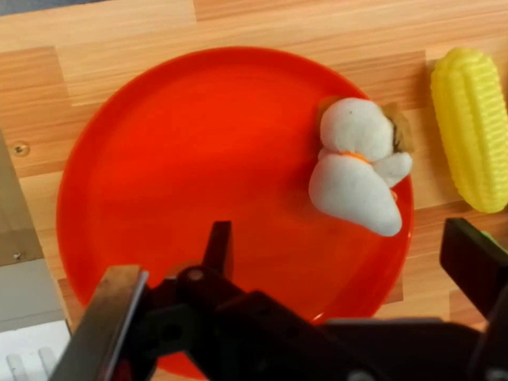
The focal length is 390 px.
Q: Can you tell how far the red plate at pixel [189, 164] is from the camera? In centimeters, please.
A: Approximately 21.2 cm.
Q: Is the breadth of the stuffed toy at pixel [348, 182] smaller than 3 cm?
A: Nope.
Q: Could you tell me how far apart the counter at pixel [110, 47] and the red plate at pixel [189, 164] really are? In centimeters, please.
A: Approximately 7.1 cm.
